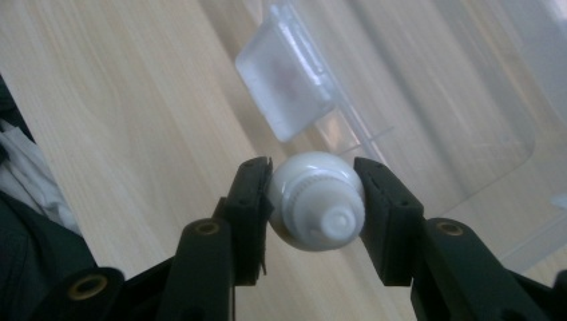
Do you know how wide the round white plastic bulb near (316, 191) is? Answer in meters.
0.026m, roughly.
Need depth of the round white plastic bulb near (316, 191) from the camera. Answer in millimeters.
Maybe 79mm.
